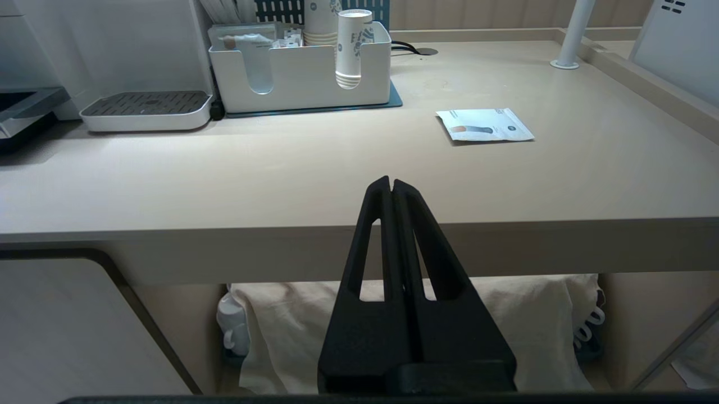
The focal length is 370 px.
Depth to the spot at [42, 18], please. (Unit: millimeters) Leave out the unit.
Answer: 512
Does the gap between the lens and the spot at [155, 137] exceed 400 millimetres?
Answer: yes
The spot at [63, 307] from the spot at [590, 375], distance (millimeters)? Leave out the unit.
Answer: 929
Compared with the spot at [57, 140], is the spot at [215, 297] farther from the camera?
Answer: yes
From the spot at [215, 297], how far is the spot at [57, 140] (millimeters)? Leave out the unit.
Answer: 367
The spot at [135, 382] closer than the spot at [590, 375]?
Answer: yes
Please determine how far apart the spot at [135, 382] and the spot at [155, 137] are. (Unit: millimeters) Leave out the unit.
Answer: 406
